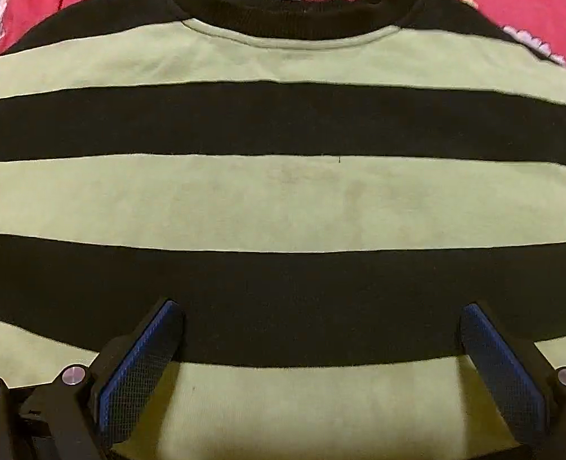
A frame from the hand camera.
### Give me the depth of the surface at (261,285). Tell me briefly.
121 mm from the camera.

### Need depth of the surface at (444,394) from the camera. Tell me briefly.
103 mm, roughly.

### Along the viewing direction, how far away is the surface at (261,26)? Tell me briefly.
Depth: 160 mm.

### Determine the distance from the surface at (146,48) to the surface at (261,285). Tell me briefly.
Just about 138 mm.

### What is the distance between the camera and the surface at (279,278)? Tell me briefly.
Depth: 122 mm.

### Give the depth of the surface at (146,48) relative to the camera. Answer in a sentence.
The camera is 157 mm from the surface at (146,48).

### Can you tell how far the surface at (429,249) is from the camera? Tell me briefly.
Somewhere near 123 mm.

